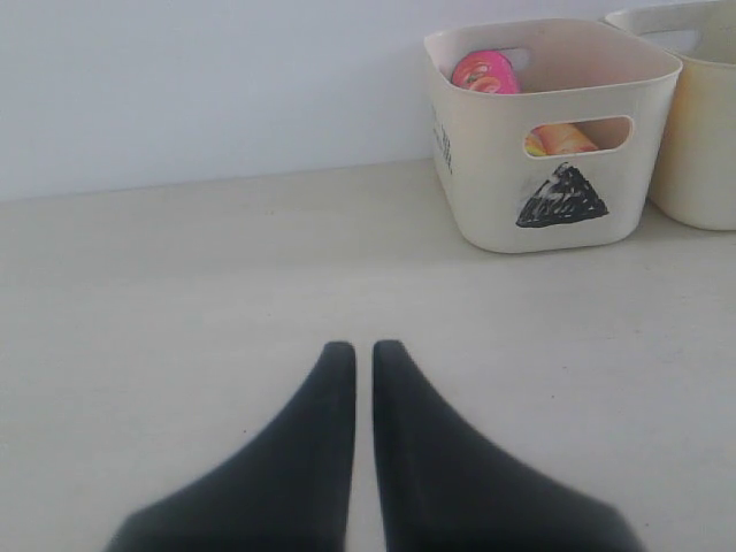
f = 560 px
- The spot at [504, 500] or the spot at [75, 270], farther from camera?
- the spot at [75, 270]
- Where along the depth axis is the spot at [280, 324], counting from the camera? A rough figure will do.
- roughly 0.43 m
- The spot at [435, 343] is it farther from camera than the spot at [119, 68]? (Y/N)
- N
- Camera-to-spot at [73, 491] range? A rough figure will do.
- roughly 0.32 m
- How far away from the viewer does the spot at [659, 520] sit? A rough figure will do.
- roughly 0.28 m
